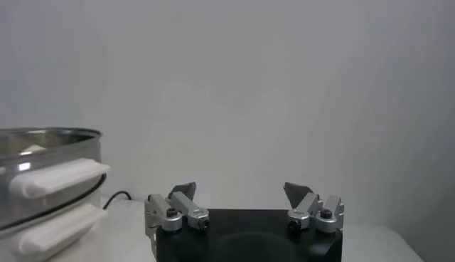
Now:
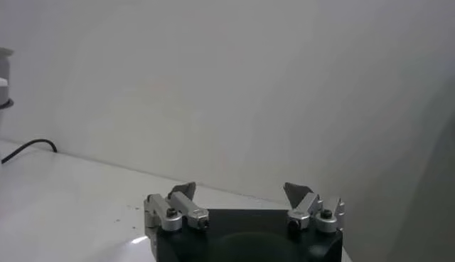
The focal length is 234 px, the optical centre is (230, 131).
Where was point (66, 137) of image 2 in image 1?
[137, 185]
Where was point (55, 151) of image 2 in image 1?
[130, 199]
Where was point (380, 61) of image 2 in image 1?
[428, 64]
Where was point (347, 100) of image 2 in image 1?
[398, 109]
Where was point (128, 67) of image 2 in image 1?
[180, 117]
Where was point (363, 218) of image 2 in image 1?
[444, 229]
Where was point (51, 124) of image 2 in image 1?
[124, 177]
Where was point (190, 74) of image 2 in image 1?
[236, 113]
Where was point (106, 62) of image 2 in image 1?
[161, 115]
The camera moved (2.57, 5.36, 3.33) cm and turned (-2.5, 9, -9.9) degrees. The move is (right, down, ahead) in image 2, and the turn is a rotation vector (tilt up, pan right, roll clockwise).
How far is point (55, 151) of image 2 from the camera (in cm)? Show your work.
Same point in image 1: (130, 199)
Lens distortion: small
With the camera's turn undone = (130, 199) rotated by (2.5, -9, 9.9) degrees = (74, 171)
Shift in y = 171 - 151 = 20 px
Pixels from centre = 171 - 131 = 40 px
Depth = (focal length * move down - pixels from centre * move ahead) / shift = (234 * 5.36 - 40 * 3.33) / 20 = (1254.24 - 133.2) / 20 = 1121.04 / 20 = 56.1 cm
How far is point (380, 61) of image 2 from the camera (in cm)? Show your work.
Same point in image 1: (428, 64)
Lens distortion: small
With the camera's turn undone = (428, 64) rotated by (2.5, -9, 9.9) degrees = (382, 90)
Shift in y = 90 - 61 = 29 px
Pixels from centre = 90 - 131 = -41 px
Depth = (focal length * move down - pixels from centre * move ahead) / shift = (234 * 5.36 - (-41) * 3.33) / 29 = (1254.24 - (-136.53)) / 29 = 1390.77 / 29 = 48.0 cm
